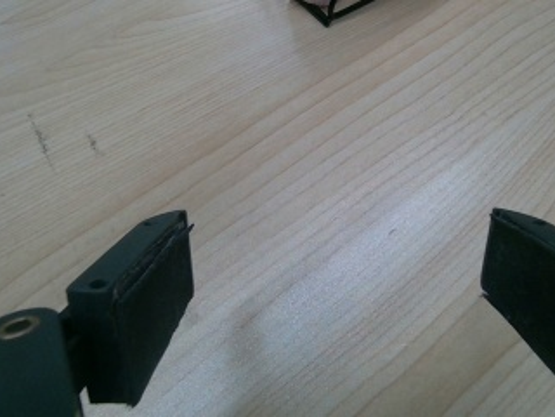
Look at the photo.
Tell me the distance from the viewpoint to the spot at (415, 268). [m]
0.143
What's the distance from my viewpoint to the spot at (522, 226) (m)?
0.084
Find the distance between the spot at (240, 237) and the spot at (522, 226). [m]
0.101
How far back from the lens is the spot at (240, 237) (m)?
0.155
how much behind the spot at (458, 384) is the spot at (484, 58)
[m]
0.065
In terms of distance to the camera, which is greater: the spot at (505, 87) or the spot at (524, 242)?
spot at (505, 87)
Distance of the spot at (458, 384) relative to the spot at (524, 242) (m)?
0.067
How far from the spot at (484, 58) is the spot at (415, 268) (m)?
0.124
